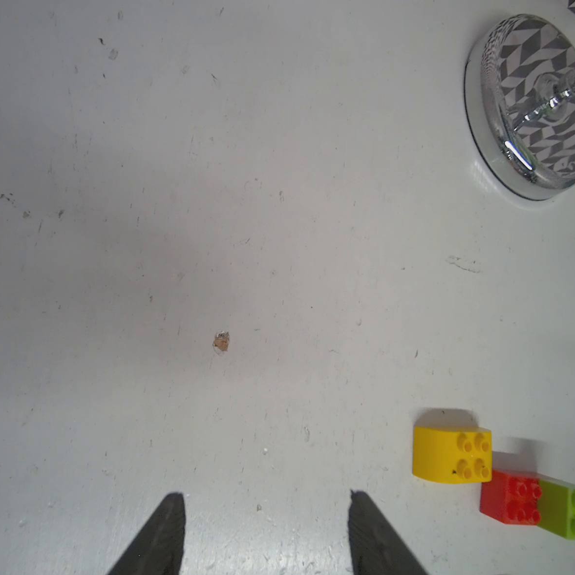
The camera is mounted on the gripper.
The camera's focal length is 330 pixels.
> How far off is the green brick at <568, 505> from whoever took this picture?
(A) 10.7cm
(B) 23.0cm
B
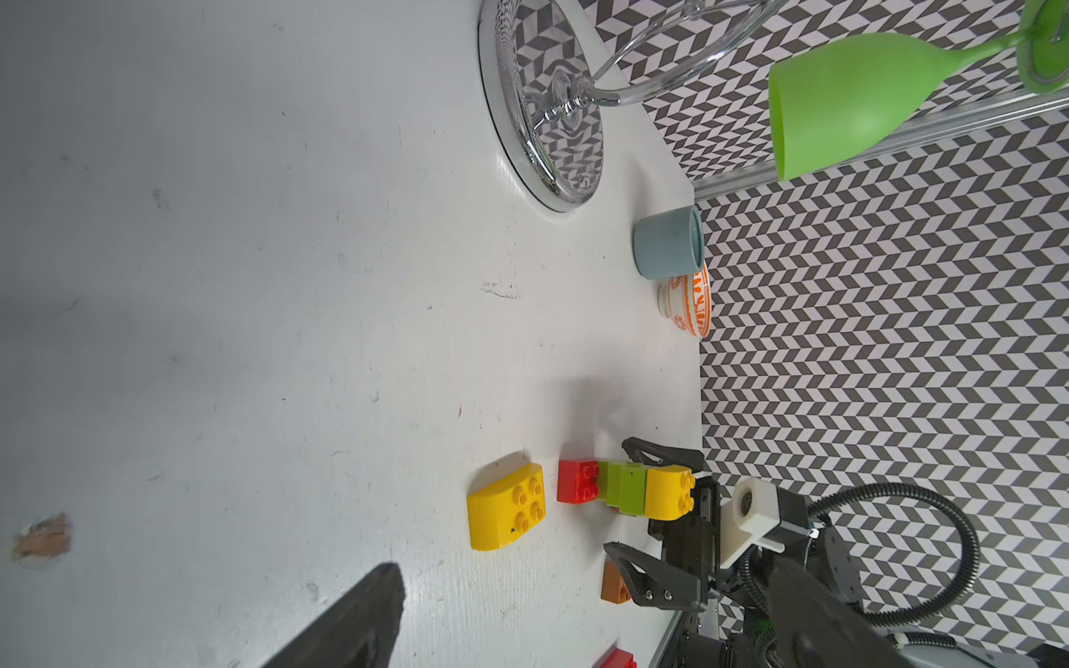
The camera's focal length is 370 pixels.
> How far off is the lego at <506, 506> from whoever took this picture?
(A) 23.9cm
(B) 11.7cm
A
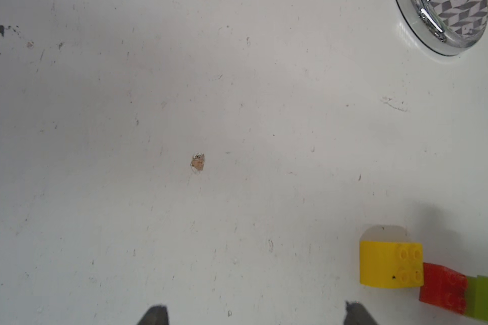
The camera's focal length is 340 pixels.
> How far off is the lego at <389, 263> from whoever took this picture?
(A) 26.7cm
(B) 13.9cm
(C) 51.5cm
A
